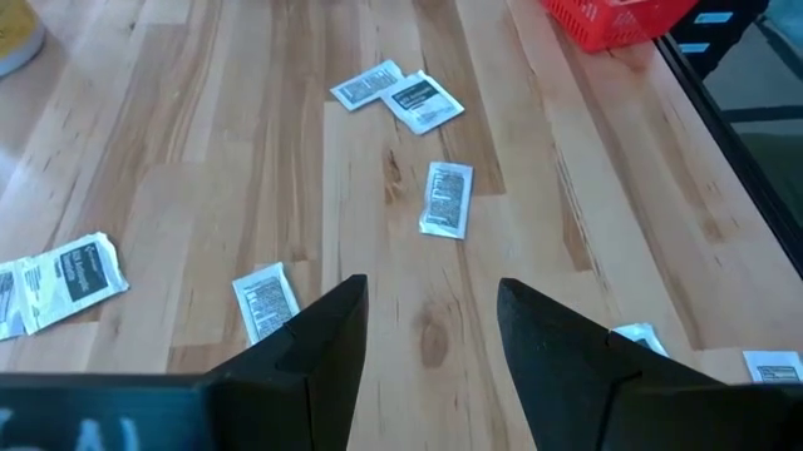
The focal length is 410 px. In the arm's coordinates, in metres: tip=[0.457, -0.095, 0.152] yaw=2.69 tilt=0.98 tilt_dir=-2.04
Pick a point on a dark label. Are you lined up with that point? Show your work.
Dark label: pixel (84, 277)
Spot straight below the gripper: (417, 411)
Error right in the image ≈ -0.208 m
Error up in the image ≈ 0.074 m
Image right, in the arm's axes = (cos(yaw), sin(yaw)) = (cos(2.69), sin(2.69)) = (-0.900, 0.436)
Image up, in the arm's axes = (-sin(yaw), cos(yaw)) = (-0.436, -0.900)
Move = error right · image right + error up · image up = -0.208 · (-0.900, 0.436) + 0.074 · (-0.436, -0.900) = (0.155, -0.157) m
Target = tip + move = (0.457, -0.095) + (0.155, -0.157) = (0.612, -0.252) m
Length of the move = √(0.155² + (-0.157)²) = 0.221 m
Lined up (within 0.02 m)? 0.221 ≥ 0.02, so no
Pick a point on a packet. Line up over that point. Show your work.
Packet: pixel (444, 217)
Spot straight below the gripper: (417, 411)
Error right in the image ≈ 0.020 m
Error up in the image ≈ 0.123 m
Image right, in the arm's axes = (cos(yaw), sin(yaw)) = (cos(2.69), sin(2.69)) = (-0.900, 0.436)
Image up, in the arm's axes = (-sin(yaw), cos(yaw)) = (-0.436, -0.900)
Move = error right · image right + error up · image up = 0.020 · (-0.900, 0.436) + 0.123 · (-0.436, -0.900) = (-0.072, -0.102) m
Target = tip + move = (0.457, -0.095) + (-0.072, -0.102) = (0.385, -0.197) m
Length of the move = √((-0.072)² + (-0.102)²) = 0.125 m
Lined up before the move (within 0.02 m)? 0.125 ≥ 0.02, so no
